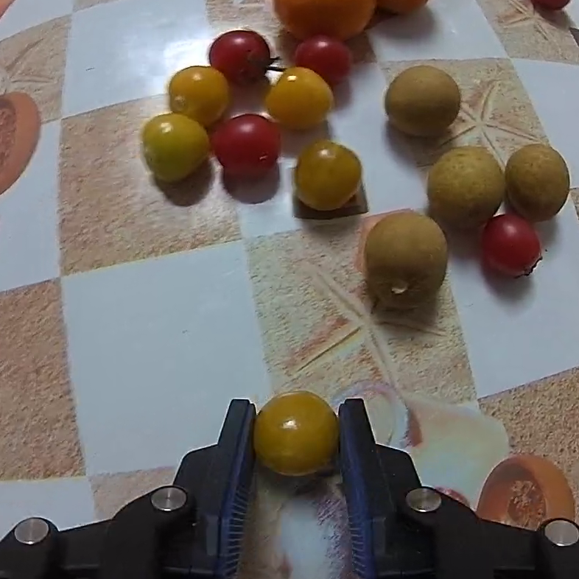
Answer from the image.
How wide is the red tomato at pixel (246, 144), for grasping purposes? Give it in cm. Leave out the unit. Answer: 2
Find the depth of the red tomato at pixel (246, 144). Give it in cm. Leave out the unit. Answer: 13
